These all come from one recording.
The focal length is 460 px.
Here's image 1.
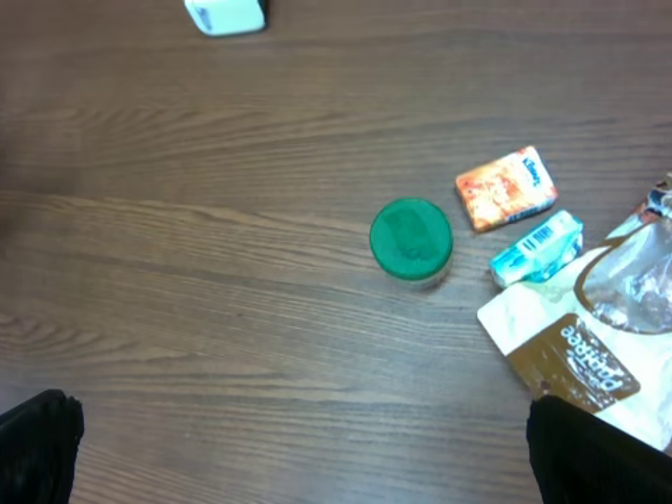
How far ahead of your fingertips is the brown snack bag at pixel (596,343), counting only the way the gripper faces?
About 205 mm.
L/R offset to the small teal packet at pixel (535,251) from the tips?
Right 179 mm.
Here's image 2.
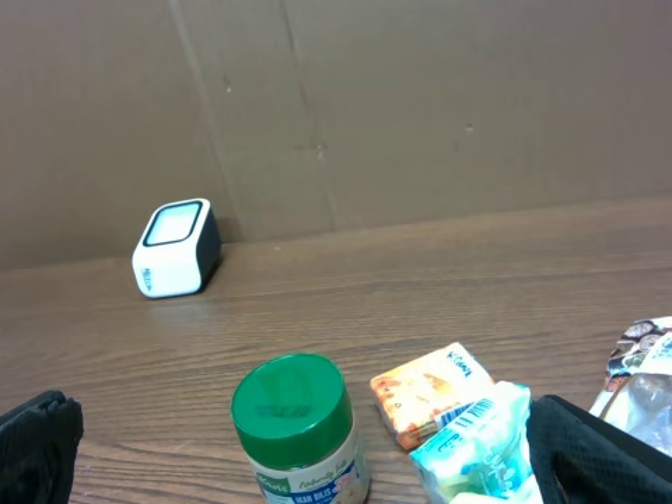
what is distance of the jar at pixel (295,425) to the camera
About 231 mm.
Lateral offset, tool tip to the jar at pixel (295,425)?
Left 9 mm.
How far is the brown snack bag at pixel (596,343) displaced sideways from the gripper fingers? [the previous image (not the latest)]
Right 210 mm.
